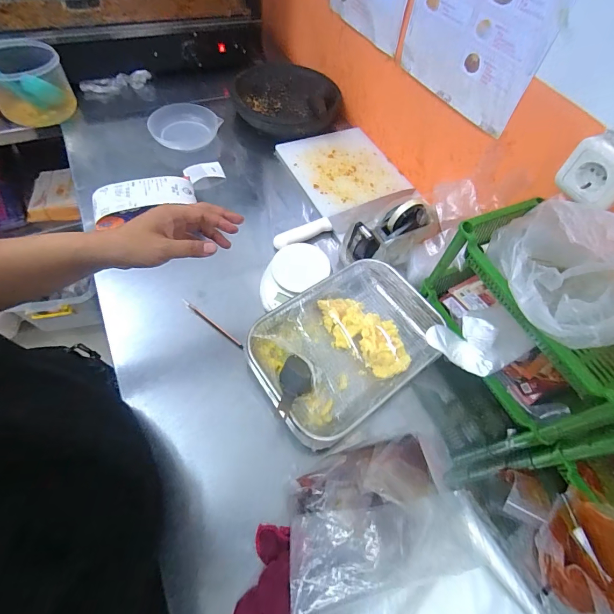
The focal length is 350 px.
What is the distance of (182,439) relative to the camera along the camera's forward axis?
53.4 cm

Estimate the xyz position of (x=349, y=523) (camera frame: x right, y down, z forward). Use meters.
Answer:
(0.050, 0.235, 0.424)

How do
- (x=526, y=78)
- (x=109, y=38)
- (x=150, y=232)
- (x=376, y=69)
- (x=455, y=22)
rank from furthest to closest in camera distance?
(x=109, y=38) > (x=376, y=69) > (x=455, y=22) > (x=526, y=78) > (x=150, y=232)

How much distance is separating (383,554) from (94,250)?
0.47 metres

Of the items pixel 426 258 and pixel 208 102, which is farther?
pixel 208 102

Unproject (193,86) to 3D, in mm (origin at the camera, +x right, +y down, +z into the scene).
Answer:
(-337, -663, 998)

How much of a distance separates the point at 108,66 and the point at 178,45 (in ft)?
0.64

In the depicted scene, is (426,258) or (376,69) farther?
(376,69)

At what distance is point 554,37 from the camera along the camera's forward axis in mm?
425

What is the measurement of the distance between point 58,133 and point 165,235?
73.2cm

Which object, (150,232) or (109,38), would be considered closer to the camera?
(150,232)

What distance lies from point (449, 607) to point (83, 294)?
1.20 m

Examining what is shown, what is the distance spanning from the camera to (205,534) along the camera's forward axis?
49.7 centimetres

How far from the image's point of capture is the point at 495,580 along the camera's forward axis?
0.45 meters

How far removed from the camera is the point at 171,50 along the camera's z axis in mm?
940

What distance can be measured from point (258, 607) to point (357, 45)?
41.11 inches

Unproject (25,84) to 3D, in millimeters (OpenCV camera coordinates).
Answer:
(-635, -510, 778)

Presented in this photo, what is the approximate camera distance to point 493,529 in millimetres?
495

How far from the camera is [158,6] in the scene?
0.89 meters

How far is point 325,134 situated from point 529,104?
50.2cm

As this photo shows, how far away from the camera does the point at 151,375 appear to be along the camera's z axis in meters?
0.57

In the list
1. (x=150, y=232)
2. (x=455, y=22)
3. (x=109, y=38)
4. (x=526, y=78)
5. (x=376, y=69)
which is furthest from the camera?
(x=109, y=38)

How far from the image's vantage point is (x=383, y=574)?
411 mm
